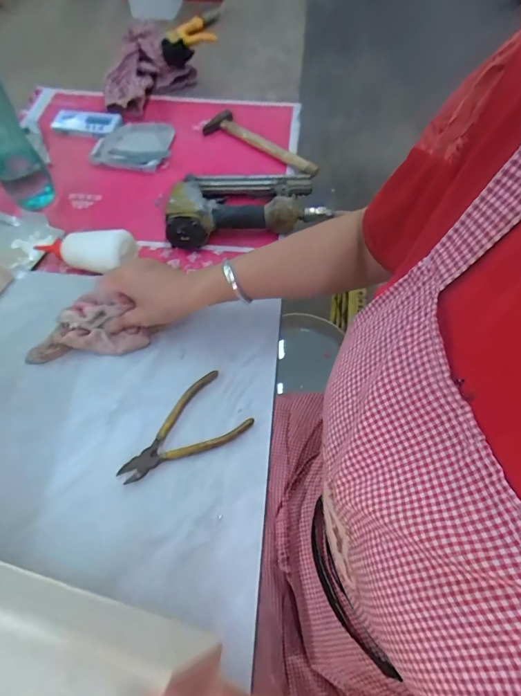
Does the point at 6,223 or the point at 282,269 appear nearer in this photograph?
the point at 282,269

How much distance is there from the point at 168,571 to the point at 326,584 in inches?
6.19

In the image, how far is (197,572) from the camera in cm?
39.6

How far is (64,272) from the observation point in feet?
1.994

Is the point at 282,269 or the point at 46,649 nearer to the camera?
the point at 46,649

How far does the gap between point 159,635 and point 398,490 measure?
236 mm

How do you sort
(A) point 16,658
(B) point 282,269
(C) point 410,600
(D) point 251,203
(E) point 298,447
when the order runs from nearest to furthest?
(C) point 410,600, (A) point 16,658, (B) point 282,269, (E) point 298,447, (D) point 251,203

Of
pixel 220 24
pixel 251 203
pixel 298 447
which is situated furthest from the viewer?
pixel 220 24

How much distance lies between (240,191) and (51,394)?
420 millimetres

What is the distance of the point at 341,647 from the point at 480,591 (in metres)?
0.266

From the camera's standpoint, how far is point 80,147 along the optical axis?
0.757m

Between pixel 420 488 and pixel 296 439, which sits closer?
pixel 420 488

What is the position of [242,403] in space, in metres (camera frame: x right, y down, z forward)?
(-0.022, 0.067, 0.482)

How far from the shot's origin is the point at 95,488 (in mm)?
425

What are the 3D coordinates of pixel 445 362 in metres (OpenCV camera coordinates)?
(0.097, 0.007, 0.209)

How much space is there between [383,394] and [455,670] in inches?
5.19

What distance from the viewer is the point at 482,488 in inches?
7.30

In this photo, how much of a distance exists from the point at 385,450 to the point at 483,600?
0.271ft

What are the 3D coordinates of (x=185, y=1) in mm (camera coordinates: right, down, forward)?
(-192, -885, 1017)

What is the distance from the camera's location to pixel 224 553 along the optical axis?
406 millimetres

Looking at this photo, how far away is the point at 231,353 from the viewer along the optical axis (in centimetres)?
51.5

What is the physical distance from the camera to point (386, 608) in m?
0.214

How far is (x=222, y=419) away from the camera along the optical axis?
47.0cm
